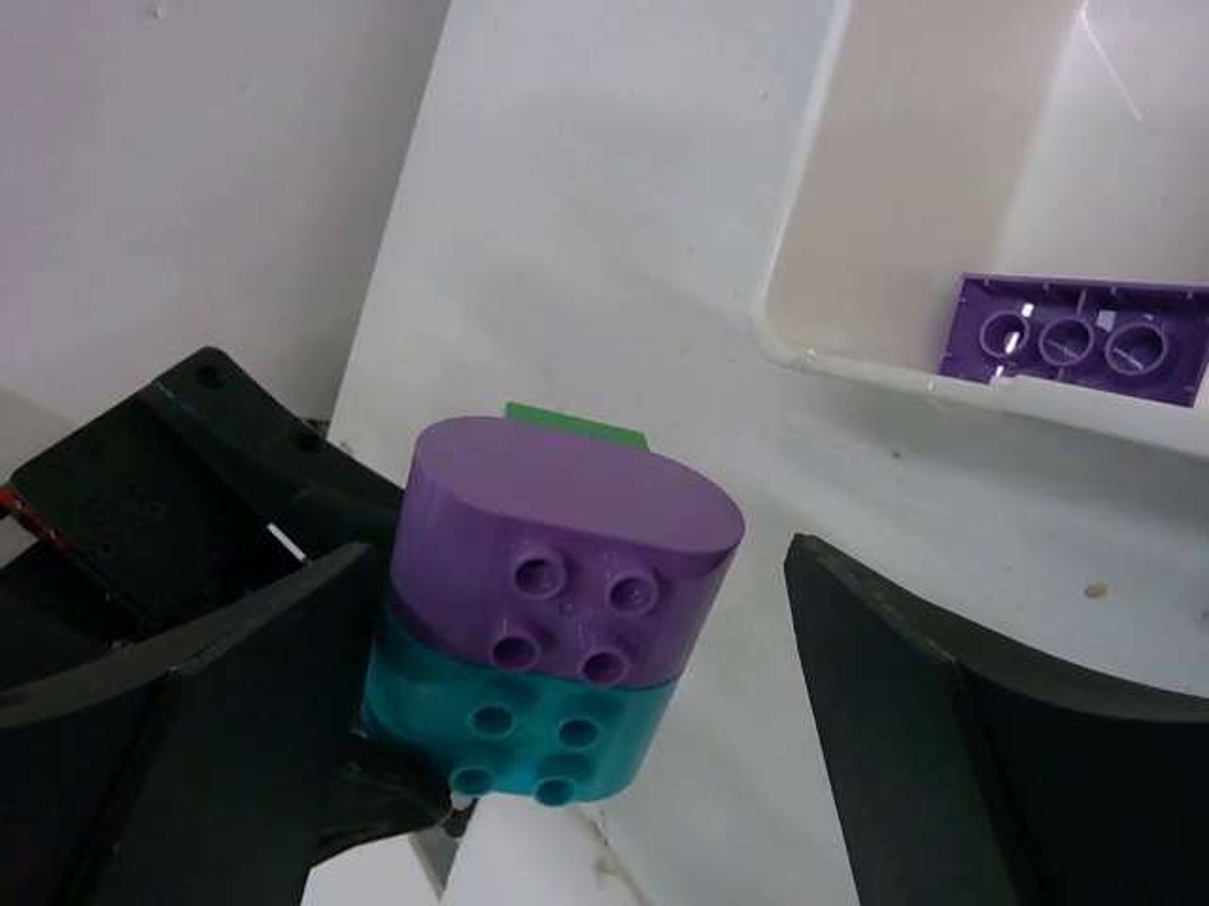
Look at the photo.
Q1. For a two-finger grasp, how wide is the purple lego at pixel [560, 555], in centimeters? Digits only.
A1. 5.6

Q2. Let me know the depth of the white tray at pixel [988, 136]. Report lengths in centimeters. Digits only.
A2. 21.3

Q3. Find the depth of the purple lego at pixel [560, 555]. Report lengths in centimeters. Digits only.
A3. 12.0

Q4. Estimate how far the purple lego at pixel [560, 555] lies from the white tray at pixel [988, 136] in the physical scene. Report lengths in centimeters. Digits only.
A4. 18.5

